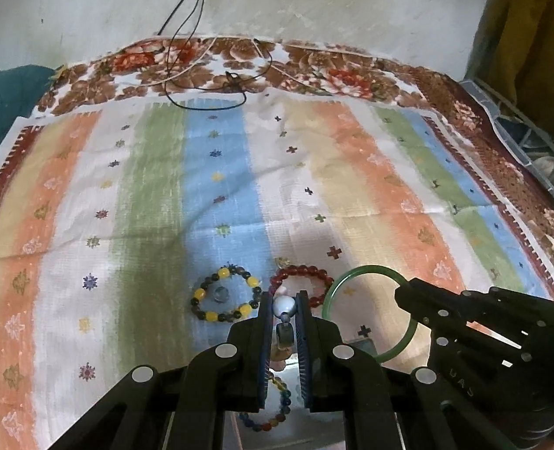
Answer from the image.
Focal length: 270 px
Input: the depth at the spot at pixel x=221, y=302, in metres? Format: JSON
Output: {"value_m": 0.30}
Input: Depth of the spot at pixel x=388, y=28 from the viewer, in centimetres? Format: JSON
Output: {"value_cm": 76}
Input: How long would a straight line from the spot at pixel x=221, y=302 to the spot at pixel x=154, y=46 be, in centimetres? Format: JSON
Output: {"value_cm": 83}
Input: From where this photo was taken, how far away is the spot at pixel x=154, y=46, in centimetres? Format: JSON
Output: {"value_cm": 66}
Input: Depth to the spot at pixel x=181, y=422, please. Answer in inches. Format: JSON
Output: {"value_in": 2}
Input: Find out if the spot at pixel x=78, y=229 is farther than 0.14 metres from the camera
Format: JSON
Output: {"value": true}
